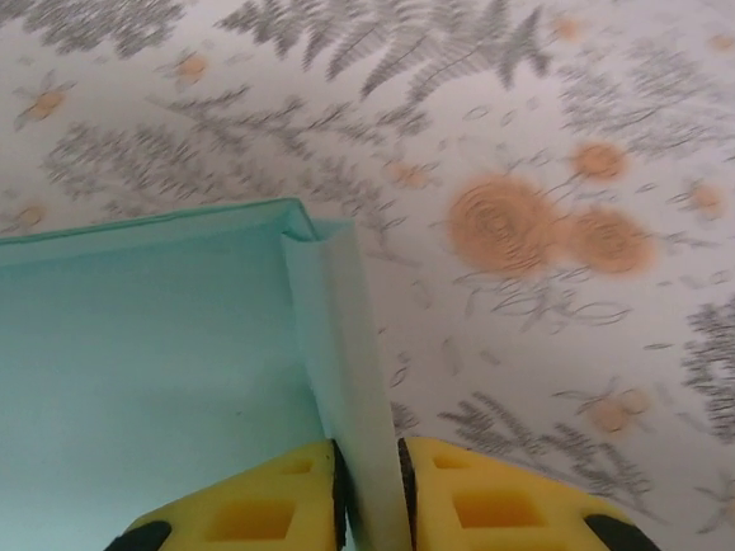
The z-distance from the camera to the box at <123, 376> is 5 inches.
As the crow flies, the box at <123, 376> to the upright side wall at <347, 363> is 3 inches.
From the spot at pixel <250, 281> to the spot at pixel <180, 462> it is 2 inches.
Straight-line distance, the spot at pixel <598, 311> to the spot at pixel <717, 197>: 3 inches.
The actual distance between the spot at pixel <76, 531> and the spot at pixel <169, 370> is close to 2 inches.
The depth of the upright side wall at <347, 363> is 3 inches.
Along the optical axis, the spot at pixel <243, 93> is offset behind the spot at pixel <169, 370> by 3 inches.
